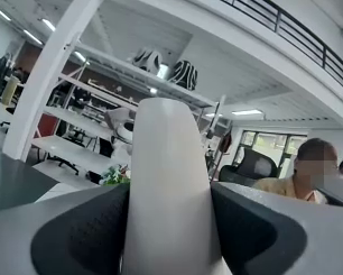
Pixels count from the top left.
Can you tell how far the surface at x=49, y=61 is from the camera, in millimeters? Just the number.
1487
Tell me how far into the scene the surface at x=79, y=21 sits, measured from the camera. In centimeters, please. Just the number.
153.2
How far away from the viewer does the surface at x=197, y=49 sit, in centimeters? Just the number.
261.4
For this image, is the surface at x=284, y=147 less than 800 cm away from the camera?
yep
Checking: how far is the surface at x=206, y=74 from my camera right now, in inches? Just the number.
136.9
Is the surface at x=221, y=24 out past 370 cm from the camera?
nope
